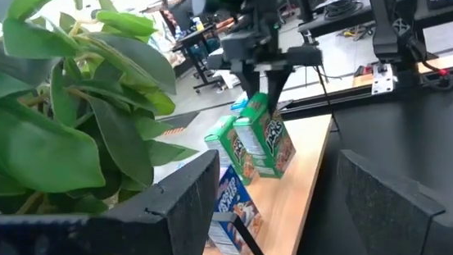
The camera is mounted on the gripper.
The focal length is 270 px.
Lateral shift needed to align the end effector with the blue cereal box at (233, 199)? It's 1.6 inches left.
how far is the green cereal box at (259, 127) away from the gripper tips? approx 12.3 inches
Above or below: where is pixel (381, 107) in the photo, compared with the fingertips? Pixel (381, 107) appears above the fingertips in the photo.
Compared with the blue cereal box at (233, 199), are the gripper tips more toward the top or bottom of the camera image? The gripper tips are nearer the top of the camera image than the blue cereal box at (233, 199).
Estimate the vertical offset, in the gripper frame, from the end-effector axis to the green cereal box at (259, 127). You'd move 4.2 inches down.
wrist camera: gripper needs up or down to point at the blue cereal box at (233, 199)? It's down.
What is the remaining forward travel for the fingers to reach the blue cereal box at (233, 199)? Something like 8.5 inches.
